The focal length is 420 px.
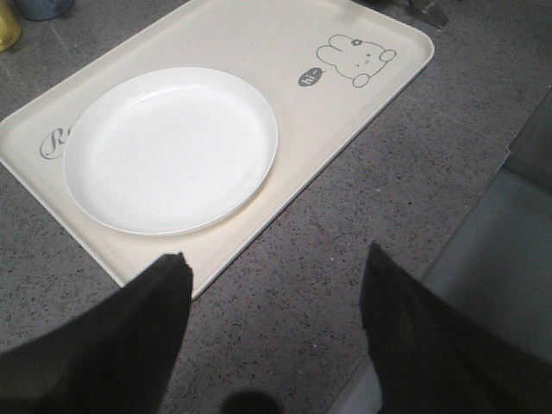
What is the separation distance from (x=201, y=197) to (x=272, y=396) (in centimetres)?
16.0

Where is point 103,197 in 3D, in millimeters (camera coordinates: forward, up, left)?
(355, -8, 144)

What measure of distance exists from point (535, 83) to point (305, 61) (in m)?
0.223

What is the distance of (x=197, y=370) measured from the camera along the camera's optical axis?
282mm

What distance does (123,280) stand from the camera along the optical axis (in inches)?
12.34

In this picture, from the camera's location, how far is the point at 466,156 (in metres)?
0.367

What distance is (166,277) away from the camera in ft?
0.330

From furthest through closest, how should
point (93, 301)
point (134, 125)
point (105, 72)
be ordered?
point (105, 72) → point (134, 125) → point (93, 301)

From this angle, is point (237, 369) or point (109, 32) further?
point (109, 32)

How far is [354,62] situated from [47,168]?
12.25 inches

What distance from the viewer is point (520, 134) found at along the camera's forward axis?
378 mm

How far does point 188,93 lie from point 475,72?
285 millimetres

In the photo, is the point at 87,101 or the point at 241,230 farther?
the point at 87,101

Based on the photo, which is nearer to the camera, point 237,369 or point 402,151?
point 237,369

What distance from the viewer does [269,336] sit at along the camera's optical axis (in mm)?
292

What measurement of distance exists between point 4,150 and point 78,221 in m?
0.118

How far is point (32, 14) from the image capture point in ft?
1.648

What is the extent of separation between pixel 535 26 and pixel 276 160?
1.069 ft

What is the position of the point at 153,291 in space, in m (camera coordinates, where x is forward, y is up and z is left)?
(0.093, -0.022, 0.027)

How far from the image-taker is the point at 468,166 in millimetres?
361

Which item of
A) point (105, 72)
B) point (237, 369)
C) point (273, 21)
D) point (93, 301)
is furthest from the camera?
point (273, 21)

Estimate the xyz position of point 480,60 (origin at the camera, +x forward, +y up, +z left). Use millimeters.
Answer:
(431, 128, -206)

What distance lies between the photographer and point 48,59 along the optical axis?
1.547 ft
